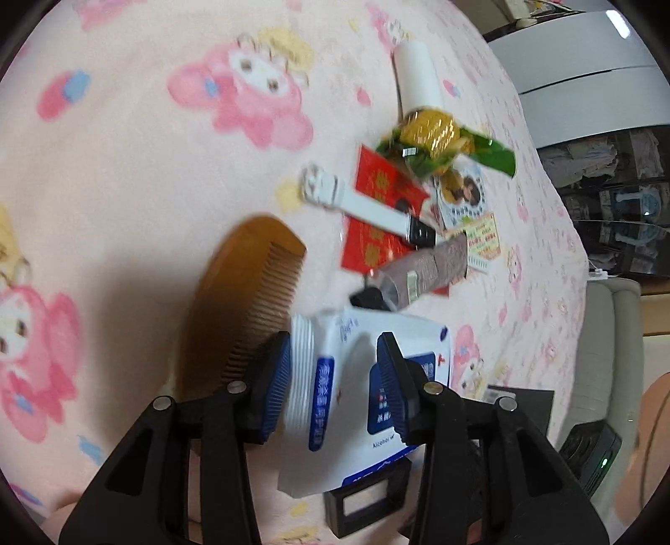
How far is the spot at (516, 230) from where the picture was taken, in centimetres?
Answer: 33.8cm.
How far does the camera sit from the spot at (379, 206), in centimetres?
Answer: 16.5cm.
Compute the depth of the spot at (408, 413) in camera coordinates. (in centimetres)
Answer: 7.1cm.
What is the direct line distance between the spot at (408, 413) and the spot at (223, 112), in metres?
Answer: 0.146m.
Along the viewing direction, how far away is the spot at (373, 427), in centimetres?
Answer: 12.4cm.
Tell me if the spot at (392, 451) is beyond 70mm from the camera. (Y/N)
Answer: Y.
